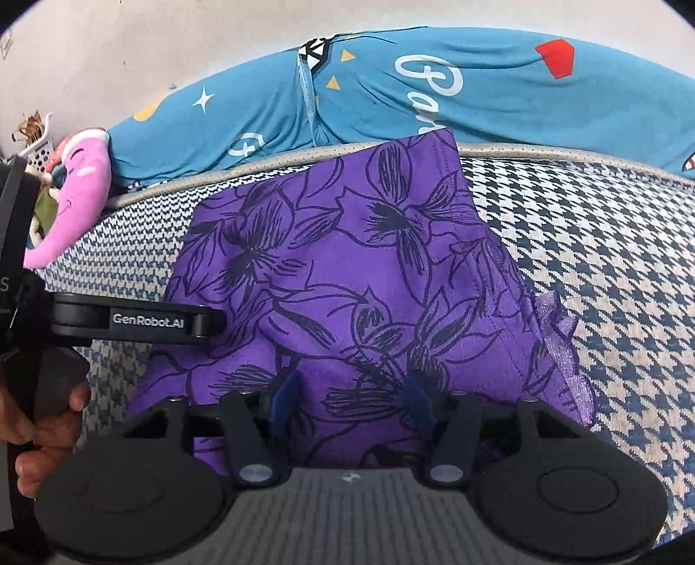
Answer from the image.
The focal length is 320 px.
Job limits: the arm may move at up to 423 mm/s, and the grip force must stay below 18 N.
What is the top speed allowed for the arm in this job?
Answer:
The arm may move at up to 423 mm/s.
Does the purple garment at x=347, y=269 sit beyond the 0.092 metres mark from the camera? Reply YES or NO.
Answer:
YES
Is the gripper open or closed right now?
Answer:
It is open.
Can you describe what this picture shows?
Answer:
A purple cloth with a dark floral pattern lies on a houndstooth-patterned surface in front of a gripper, with a blue printed cloth, a pink plush toy and a hand-held device also in view.
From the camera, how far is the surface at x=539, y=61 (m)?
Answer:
Estimated at 0.270 metres.
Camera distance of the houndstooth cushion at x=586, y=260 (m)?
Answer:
Roughly 0.206 metres.
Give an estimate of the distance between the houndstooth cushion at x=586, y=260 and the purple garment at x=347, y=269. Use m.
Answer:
Roughly 0.190 metres in a straight line.
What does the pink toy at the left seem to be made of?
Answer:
Soft plush fabric
